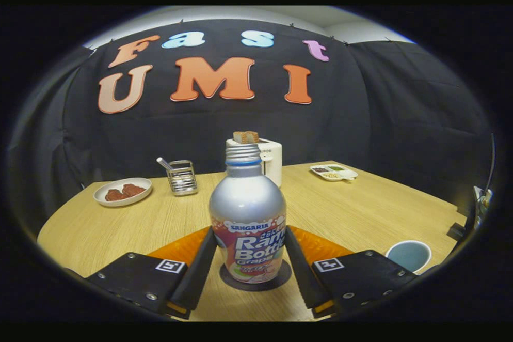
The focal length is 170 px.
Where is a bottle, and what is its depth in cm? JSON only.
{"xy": [246, 201], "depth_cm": 10.8}
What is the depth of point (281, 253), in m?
0.130
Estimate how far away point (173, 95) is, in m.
0.562
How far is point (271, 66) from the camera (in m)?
0.582
